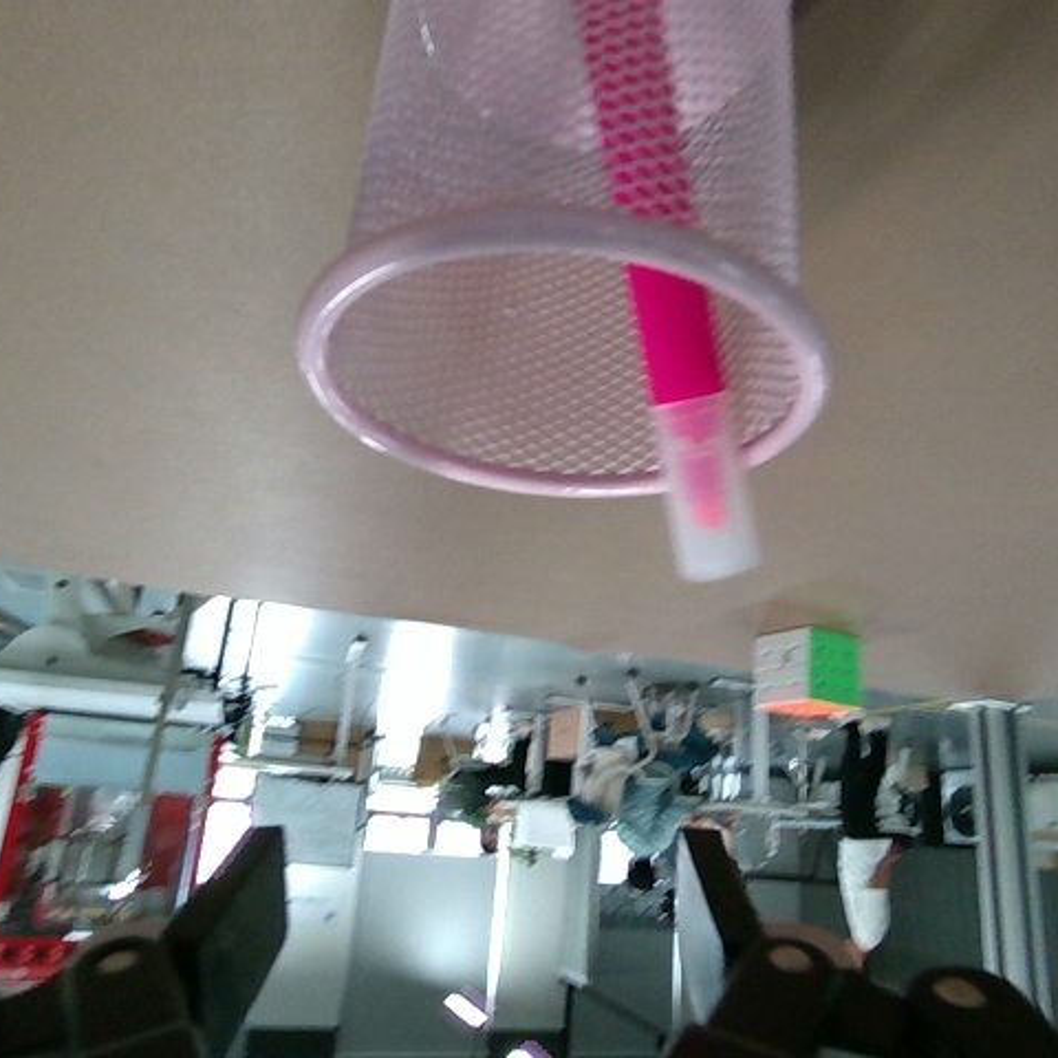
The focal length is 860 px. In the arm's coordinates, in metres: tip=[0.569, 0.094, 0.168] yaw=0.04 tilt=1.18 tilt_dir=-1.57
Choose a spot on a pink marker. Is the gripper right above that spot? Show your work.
Pink marker: pixel (730, 534)
Spot straight below the gripper: (519, 478)
Error right in the picture ≈ 0.045 m
Error up in the picture ≈ 0.007 m, after correcting for the viewing angle (in raw pixels, the point is below the landing spot)
Picture right, in the arm's axes = (cos(yaw), sin(yaw)) = (cos(0.04), sin(0.04)) = (0.999, 0.040)
Picture up, in the arm's axes = (-sin(yaw), cos(yaw)) = (-0.040, 0.999)
Move = error right × picture right + error up × picture up = 0.045 × (0.999, 0.040) + 0.007 × (-0.040, 0.999) = (0.045, 0.009) m
Goal = tip + move = (0.569, 0.094) + (0.045, 0.009) = (0.614, 0.103) m
Length of the move = √(0.045² + 0.009²) = 0.046 m
Lined up (within 0.02 m)? 0.046 ≥ 0.02, so no
